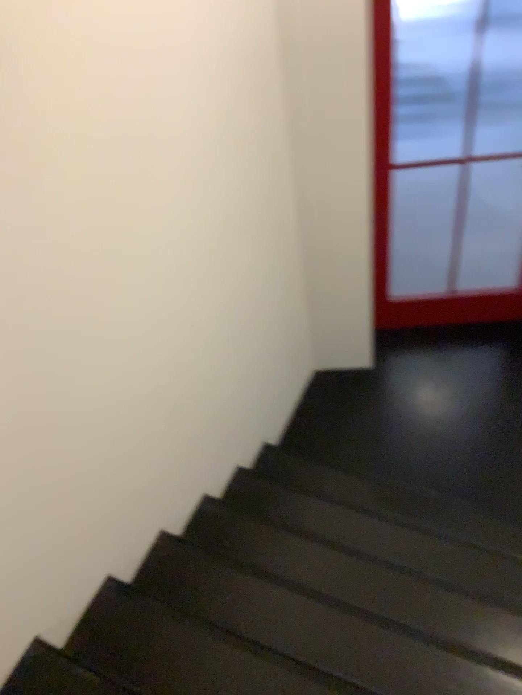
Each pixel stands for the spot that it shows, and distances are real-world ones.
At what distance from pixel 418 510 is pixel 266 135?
1756mm

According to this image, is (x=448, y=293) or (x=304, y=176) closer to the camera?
(x=304, y=176)

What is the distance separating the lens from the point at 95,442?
69.5 inches

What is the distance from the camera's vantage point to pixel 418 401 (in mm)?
3361

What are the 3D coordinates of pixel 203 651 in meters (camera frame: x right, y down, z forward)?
(-0.17, 0.91, 1.74)

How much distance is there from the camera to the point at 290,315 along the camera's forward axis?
3.12 m

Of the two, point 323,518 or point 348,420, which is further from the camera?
point 348,420

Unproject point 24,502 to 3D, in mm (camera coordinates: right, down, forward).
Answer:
(-619, 409, 1532)

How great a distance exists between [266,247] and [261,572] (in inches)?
54.5

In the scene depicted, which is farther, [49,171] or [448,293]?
[448,293]

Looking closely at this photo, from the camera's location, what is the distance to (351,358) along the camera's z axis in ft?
11.5

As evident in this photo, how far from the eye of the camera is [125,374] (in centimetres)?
184

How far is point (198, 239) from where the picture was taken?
6.84ft

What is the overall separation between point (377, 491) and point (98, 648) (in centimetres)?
145

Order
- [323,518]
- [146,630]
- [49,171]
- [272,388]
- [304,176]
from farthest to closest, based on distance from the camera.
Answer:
[272,388]
[304,176]
[323,518]
[146,630]
[49,171]

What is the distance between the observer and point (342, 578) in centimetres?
216

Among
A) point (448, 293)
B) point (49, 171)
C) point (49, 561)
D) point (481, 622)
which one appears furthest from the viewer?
point (448, 293)

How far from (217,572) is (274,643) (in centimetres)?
31

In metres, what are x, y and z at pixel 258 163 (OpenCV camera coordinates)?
(-0.02, -0.75, 2.42)

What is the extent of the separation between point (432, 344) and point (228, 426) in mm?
1620

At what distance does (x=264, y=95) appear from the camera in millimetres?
2324

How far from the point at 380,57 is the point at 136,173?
1.53m

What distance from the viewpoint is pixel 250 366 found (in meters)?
2.76
